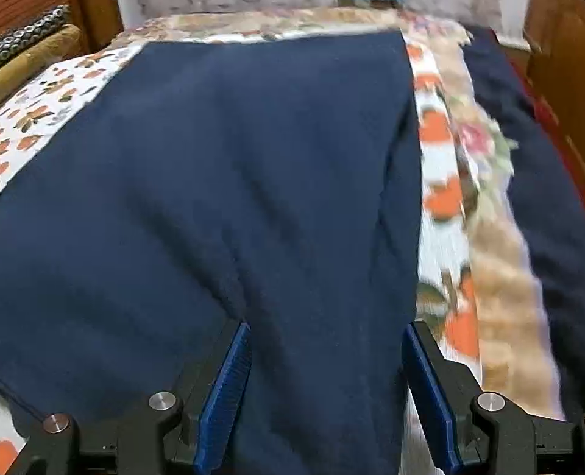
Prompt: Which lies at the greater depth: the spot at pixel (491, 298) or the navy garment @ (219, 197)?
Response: The spot at pixel (491, 298) is deeper.

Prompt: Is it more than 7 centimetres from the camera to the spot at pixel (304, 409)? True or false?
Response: true

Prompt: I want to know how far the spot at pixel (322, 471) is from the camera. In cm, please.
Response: Looks like 9.5 centimetres.

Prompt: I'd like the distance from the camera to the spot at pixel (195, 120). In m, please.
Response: About 0.187 metres from the camera.

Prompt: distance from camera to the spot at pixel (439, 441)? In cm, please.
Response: I'd say 7.0 centimetres.

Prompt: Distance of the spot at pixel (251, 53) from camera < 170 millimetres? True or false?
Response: false

